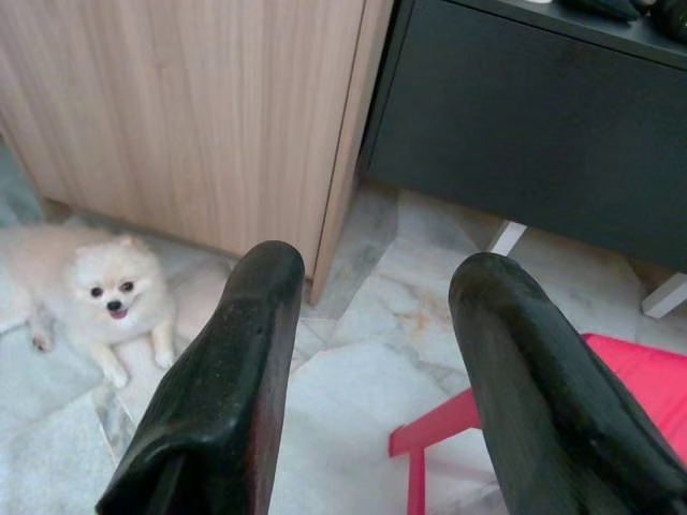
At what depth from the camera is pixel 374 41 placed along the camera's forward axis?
50.5 cm

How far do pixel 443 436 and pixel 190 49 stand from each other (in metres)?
0.576

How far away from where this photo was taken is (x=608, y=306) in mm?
1028

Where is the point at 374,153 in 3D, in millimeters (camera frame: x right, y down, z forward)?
(44, -185, 781)

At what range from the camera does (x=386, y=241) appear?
40.49 inches

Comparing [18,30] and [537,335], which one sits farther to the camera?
[18,30]

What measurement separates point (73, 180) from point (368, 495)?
2.381ft

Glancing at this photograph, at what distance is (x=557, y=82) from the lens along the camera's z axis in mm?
624

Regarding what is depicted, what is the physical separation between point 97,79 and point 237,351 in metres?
0.680

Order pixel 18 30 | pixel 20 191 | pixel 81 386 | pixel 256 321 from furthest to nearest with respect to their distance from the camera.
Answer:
pixel 20 191
pixel 81 386
pixel 18 30
pixel 256 321

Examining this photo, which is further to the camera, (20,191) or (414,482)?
(20,191)

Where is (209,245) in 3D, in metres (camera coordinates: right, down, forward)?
(-0.259, -0.024, 0.820)

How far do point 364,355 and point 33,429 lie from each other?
0.535m

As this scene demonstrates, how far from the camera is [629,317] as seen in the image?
102.1 centimetres

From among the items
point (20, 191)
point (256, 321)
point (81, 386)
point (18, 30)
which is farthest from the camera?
point (20, 191)

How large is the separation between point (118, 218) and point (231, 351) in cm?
86.9

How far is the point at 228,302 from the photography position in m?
0.076

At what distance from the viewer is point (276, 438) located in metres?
0.082

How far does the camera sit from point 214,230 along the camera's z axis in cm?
78.2

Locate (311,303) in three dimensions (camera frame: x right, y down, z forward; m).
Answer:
(-0.074, 0.090, 0.881)

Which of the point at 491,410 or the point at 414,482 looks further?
the point at 414,482

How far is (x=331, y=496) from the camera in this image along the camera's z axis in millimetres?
668

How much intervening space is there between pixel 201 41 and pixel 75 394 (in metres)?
0.565
